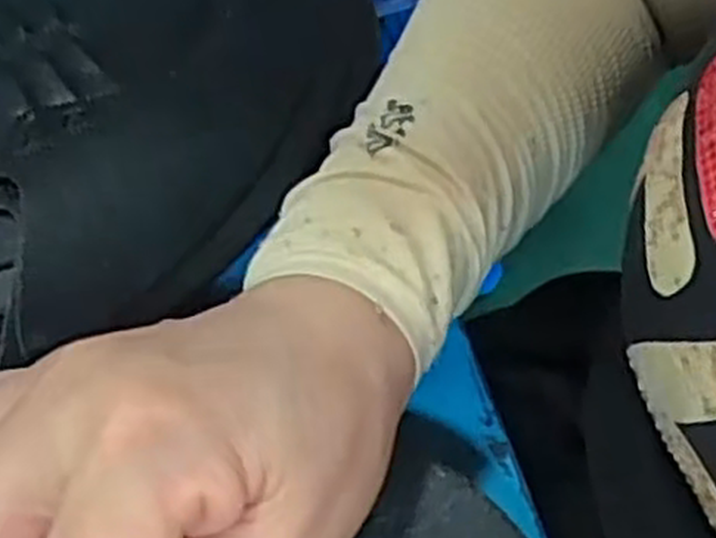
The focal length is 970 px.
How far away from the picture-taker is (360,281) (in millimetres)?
235

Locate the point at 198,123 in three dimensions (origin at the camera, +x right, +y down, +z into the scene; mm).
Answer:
(-52, -47, 318)

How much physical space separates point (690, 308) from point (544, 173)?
0.09m

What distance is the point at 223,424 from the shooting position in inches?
7.33

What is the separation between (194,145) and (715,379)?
0.18 metres

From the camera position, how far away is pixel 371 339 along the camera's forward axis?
22.2 centimetres

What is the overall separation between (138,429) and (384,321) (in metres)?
0.07

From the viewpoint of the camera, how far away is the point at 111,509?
0.18 meters

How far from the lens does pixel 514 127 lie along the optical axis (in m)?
0.28

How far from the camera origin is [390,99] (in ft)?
0.91

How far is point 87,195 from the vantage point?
30.0 cm

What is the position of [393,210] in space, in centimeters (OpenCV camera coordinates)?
(0.9, -1.4, 24.6)

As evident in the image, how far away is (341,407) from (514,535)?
62mm

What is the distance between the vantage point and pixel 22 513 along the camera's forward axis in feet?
0.61

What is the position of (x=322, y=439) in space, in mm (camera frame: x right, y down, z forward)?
(-7, 35, 198)

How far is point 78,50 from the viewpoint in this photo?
0.32 m
